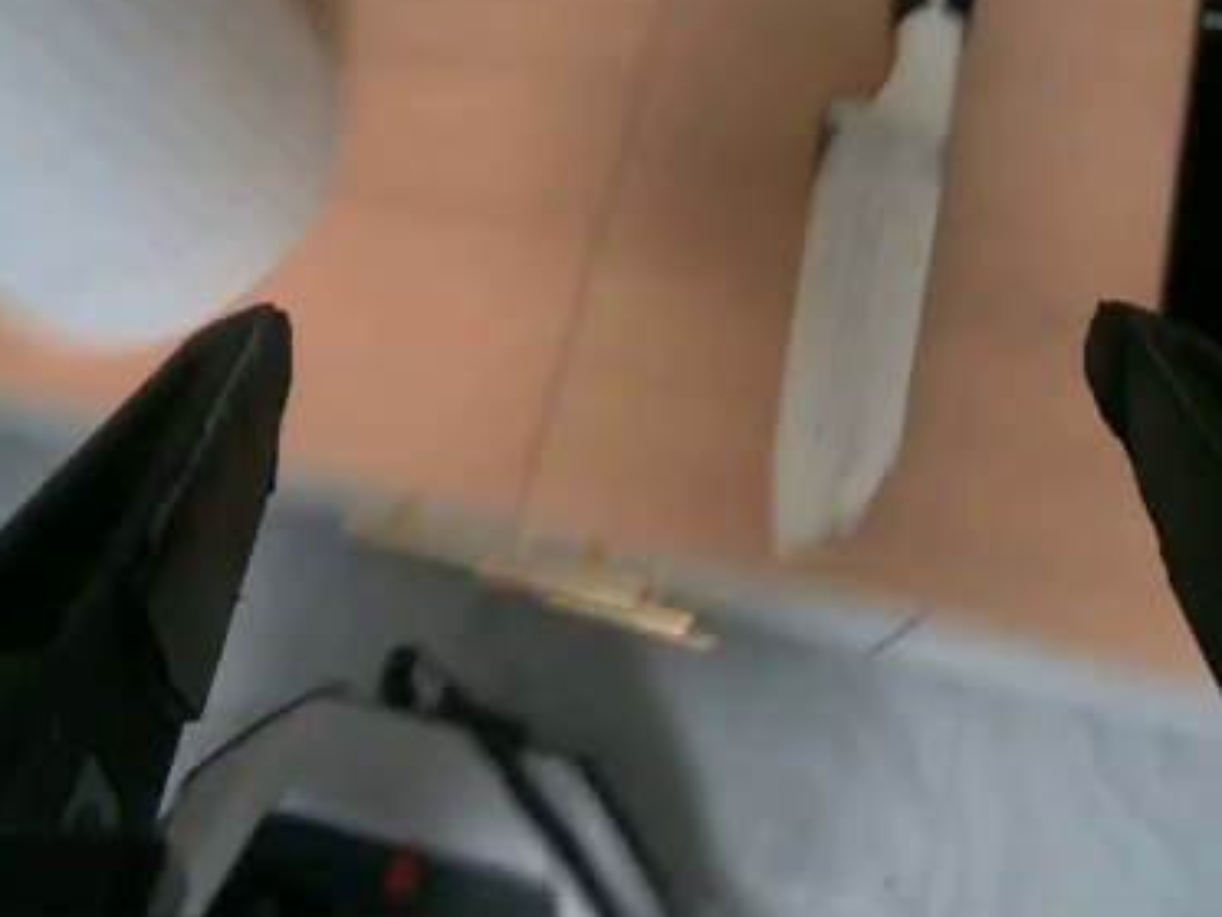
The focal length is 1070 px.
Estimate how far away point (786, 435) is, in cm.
36.1
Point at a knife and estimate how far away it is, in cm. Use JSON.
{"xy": [868, 261], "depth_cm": 37.2}
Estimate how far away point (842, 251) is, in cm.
37.6
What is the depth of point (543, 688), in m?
1.140
